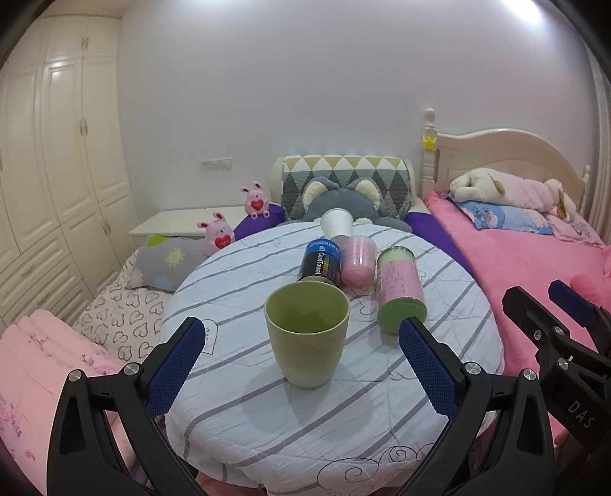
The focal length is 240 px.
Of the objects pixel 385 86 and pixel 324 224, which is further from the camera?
pixel 385 86

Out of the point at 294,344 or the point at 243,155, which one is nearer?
the point at 294,344

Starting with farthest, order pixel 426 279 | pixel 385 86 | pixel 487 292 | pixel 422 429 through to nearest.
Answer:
pixel 385 86
pixel 487 292
pixel 426 279
pixel 422 429

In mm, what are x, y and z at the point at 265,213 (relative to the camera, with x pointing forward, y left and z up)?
(1027, 156, 164)

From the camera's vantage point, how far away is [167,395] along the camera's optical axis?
0.214ft

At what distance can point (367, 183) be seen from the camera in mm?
1011

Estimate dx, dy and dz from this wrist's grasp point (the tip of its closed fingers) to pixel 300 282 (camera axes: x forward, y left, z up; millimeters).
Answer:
(100, 0, 3)

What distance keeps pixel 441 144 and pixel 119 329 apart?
1839 millimetres

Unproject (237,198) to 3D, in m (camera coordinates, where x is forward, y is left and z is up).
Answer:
(1.459, 0.409, 0.338)

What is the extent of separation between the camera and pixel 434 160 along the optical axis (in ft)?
3.513

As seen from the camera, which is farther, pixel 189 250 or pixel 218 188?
pixel 218 188

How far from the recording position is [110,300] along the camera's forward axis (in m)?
0.958

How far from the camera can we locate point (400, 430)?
16.2cm

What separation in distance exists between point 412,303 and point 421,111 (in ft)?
3.906

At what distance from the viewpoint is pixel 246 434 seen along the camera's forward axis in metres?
0.174

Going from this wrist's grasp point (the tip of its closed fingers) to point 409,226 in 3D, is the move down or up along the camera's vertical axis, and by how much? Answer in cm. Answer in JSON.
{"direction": "up", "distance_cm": 13.3}

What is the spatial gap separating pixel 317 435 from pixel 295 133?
4.263 ft

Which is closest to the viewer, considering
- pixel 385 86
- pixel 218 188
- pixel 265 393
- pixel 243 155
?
pixel 265 393

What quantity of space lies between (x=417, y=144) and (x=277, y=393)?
1299 millimetres

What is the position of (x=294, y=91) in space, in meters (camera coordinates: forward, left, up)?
(1.049, 0.031, 0.849)

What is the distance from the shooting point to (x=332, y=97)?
1.034 m

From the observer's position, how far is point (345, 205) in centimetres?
99.0

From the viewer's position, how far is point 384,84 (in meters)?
0.937

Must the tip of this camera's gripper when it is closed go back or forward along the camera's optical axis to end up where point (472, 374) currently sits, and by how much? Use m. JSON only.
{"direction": "back", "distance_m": 0.073}

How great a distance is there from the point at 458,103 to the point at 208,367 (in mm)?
1498

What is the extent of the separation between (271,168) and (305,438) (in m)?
1.331

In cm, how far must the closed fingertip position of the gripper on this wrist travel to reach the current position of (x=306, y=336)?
5.4
